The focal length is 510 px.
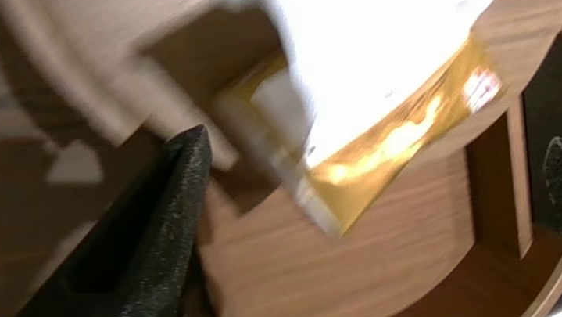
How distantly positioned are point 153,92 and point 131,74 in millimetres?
14

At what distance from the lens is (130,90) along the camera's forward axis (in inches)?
10.84

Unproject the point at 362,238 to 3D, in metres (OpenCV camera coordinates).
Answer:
(0.074, 0.072, 0.456)

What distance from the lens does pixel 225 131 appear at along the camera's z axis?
0.29m

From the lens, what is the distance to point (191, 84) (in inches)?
11.24

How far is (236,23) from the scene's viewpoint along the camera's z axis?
28.9 cm

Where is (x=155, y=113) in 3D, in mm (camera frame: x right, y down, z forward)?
(-66, -24, 281)

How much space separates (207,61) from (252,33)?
0.03m

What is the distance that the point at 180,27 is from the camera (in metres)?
0.28

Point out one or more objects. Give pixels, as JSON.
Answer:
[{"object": "pack", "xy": [402, 142]}]

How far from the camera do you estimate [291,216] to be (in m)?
0.44

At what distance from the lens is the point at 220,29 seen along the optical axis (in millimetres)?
287

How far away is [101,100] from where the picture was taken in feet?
0.89

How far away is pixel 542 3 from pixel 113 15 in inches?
11.18
